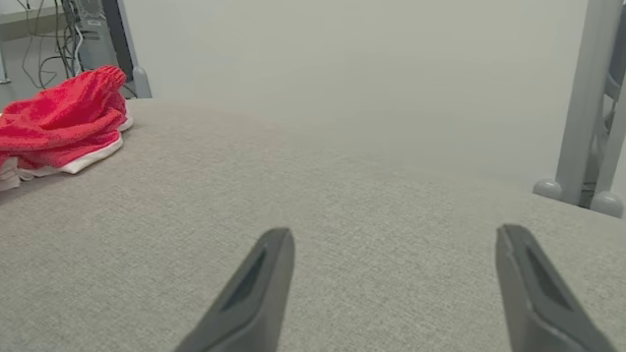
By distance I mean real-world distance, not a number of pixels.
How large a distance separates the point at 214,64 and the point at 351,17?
0.37 m

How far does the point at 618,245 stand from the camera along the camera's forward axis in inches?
11.85

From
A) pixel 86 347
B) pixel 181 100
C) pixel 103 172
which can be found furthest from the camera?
pixel 181 100

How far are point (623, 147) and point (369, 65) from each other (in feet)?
1.24

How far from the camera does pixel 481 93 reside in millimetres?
658

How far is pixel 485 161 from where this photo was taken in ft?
2.28

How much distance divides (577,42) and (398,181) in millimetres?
325

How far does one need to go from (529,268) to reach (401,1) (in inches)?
25.97

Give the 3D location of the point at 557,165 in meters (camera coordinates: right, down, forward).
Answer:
(0.322, -0.015, 0.627)

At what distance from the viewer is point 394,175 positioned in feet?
1.35

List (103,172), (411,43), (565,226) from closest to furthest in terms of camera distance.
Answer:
(565,226) < (103,172) < (411,43)

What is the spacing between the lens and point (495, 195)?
1.231 ft

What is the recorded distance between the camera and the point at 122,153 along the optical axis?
46.7 centimetres

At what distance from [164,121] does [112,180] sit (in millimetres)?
151

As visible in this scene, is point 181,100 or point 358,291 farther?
point 181,100

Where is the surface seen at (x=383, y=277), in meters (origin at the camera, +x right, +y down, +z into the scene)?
(0.039, 0.057, 0.278)

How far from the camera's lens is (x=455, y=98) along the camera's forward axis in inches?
27.05

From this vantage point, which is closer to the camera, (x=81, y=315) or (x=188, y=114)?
(x=81, y=315)

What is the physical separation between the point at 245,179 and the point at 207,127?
14.9 centimetres

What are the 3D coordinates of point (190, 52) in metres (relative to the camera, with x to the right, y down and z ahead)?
(-0.243, -0.249, 1.071)

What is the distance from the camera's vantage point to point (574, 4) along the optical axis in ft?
1.76

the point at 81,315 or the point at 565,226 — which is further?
the point at 565,226

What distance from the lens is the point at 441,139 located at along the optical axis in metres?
0.73
